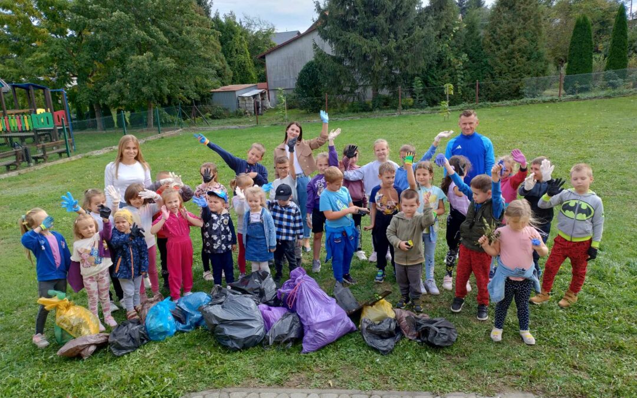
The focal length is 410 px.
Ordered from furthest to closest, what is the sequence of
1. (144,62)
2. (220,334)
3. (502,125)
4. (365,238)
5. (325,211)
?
(144,62) → (502,125) → (365,238) → (325,211) → (220,334)

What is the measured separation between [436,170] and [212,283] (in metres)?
6.84

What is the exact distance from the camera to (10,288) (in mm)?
5762

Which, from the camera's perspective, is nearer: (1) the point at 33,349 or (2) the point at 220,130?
(1) the point at 33,349

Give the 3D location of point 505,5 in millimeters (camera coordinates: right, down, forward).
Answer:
(11384, -11833, 24844)

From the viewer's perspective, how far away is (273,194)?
18.8ft

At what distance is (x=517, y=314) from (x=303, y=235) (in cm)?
288

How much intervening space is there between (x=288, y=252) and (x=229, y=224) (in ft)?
2.79

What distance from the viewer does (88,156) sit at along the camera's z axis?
57.4ft

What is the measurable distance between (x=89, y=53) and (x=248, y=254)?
26.7m

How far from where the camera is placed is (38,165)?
1568cm

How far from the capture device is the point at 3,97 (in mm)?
18562

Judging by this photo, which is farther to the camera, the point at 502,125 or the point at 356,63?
the point at 356,63

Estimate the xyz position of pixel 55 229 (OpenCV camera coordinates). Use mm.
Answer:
(-5323, 608, 8234)

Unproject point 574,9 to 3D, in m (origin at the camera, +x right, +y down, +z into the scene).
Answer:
(20.88, -15.47, 33.19)

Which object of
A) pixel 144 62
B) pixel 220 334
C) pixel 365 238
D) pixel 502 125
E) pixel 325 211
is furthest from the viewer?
pixel 144 62

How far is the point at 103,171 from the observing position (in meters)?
14.0

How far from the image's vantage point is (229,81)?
38.1 metres

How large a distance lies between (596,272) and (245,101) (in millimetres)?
32635

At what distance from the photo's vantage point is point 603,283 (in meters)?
4.82

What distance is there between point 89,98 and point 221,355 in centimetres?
2761

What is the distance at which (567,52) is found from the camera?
3103 cm

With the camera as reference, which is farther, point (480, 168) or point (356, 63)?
point (356, 63)
